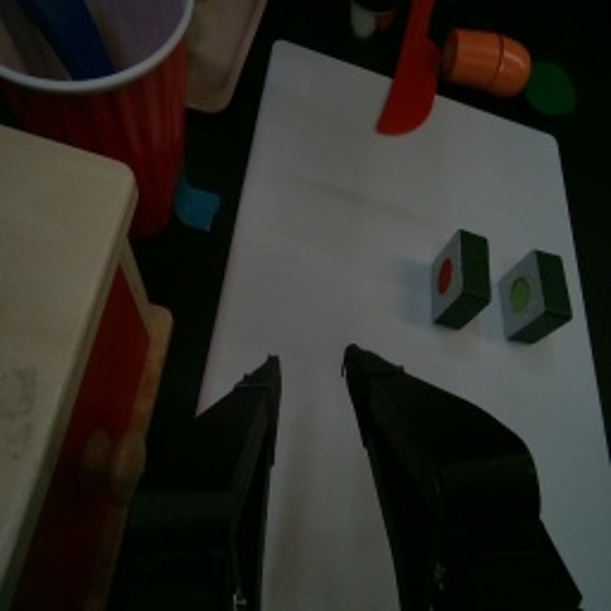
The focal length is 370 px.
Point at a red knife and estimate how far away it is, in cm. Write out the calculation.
Location: (411, 72)
Endpoints: (396, 64), (437, 76)
Apparent span = sqrt((437 - 396)^2 + (76 - 64)^2) = 43 px
Physical span: about 3.8 cm
Distance = focal length * physical span / apparent span = 370 * 3.8 / 43 = 32.7 cm
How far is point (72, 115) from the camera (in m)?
0.142
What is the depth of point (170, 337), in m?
0.207
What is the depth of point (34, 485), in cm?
9.3
